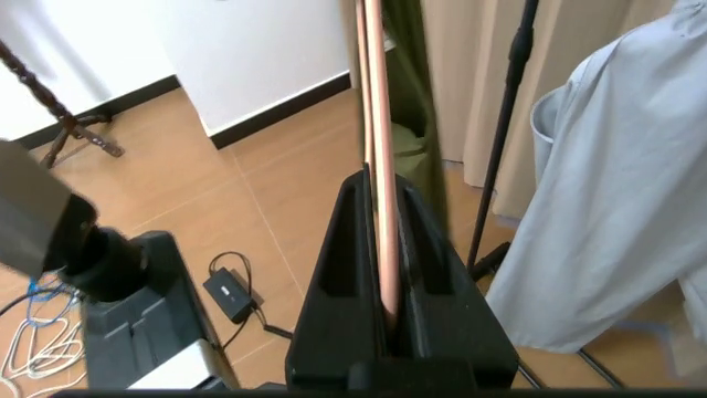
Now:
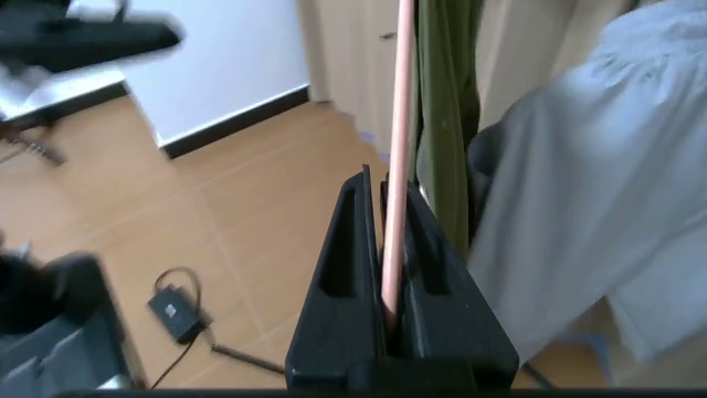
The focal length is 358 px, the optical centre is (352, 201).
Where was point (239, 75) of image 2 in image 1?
[281, 65]
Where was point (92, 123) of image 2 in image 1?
[145, 117]
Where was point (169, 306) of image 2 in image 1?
[222, 288]
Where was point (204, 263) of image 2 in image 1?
[254, 247]
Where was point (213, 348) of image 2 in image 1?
[265, 328]
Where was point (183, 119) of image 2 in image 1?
[230, 110]
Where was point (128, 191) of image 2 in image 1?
[181, 180]
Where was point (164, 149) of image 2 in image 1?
[212, 139]
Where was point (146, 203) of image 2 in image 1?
[198, 191]
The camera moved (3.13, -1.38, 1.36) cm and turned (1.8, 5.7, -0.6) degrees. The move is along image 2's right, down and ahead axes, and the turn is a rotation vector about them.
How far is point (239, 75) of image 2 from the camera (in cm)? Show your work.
In image 1: (281, 65)
Lens distortion: small
Corrected for the turn = (281, 65) rotated by (-1.8, -5.7, 0.6) degrees = (246, 74)
Disparity in x = 246 - 239 = 7 px, too small to triangulate
Depth ≈ 172.9 cm
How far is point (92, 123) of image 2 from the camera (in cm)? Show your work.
In image 1: (145, 117)
Lens distortion: small
Corrected for the turn = (145, 117) rotated by (-1.8, -5.7, 0.6) degrees = (97, 121)
Disparity in x = 97 - 92 = 5 px, too small to triangulate
Depth ≈ 205.1 cm
